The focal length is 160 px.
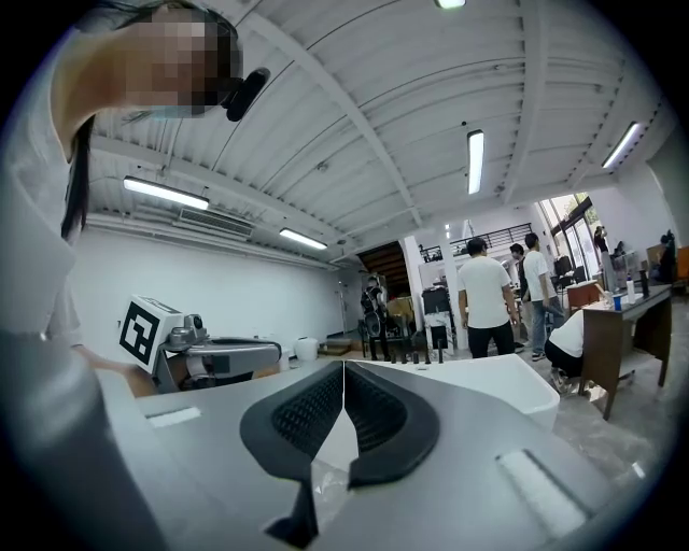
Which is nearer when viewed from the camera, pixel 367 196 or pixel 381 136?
pixel 381 136

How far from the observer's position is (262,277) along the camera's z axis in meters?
3.495

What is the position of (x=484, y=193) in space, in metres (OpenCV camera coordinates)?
(2.747, -1.661, 2.385)

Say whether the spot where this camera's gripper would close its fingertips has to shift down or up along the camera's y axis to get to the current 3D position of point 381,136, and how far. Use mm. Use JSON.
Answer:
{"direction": "up", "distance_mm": 1622}

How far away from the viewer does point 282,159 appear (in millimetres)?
1618

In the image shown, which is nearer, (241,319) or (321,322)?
(241,319)

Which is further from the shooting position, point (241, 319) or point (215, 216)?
point (241, 319)

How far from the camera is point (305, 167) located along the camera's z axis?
5.880ft

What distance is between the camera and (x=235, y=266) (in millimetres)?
3026

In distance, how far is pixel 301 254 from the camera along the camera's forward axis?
4.394 m

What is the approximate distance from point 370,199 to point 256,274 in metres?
2.841

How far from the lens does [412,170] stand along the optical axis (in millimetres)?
1983

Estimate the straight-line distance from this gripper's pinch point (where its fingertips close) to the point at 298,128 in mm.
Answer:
2001

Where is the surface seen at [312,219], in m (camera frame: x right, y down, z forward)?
(-0.587, -1.098, 2.903)

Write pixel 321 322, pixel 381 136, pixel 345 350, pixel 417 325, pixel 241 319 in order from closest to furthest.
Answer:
pixel 381 136 < pixel 241 319 < pixel 417 325 < pixel 345 350 < pixel 321 322

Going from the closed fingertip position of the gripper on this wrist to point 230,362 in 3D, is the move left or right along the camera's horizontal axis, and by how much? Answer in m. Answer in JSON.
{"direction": "left", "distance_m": 0.112}

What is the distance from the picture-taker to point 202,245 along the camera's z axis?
2.500m

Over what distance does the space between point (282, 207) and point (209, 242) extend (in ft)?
4.917

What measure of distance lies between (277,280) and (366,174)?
3.030 m

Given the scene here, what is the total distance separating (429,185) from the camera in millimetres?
2297

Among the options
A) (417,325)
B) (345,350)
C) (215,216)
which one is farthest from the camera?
(345,350)

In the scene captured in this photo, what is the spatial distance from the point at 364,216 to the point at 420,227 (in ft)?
4.195

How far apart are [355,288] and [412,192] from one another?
3.768 m

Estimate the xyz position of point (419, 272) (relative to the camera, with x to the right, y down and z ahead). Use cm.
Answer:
(218.2, -15.1, 450.2)

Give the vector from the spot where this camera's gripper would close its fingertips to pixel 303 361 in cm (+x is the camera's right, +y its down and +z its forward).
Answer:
(-96.9, 191.5, 345.4)

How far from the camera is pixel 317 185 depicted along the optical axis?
7.059 ft

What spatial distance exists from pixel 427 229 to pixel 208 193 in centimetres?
406.0
